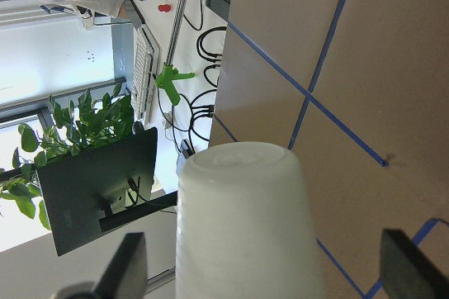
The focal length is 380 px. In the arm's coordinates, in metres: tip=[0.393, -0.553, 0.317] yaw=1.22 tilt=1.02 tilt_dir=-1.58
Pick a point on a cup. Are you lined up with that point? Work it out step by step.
Cup: pixel (243, 225)
Going straight down, the gripper lands at: (261, 239)
Offset right in the image ≈ 0.000 m
Offset up in the image ≈ 0.011 m
Image right, in the arm's axes = (cos(yaw), sin(yaw)) = (cos(1.22), sin(1.22)) = (0.344, 0.939)
Image up, in the arm's axes = (-sin(yaw), cos(yaw)) = (-0.939, 0.344)
Move = offset right × image right + offset up × image up = 0.000 × (0.344, 0.939) + 0.011 × (-0.939, 0.344) = (-0.010, 0.004) m
New position = tip + move = (0.393, -0.553) + (-0.010, 0.004) = (0.383, -0.549) m
Distance to move = √((-0.010)² + 0.004²) = 0.011 m
Lined up (within 0.02 m)? 0.011 < 0.02, so yes
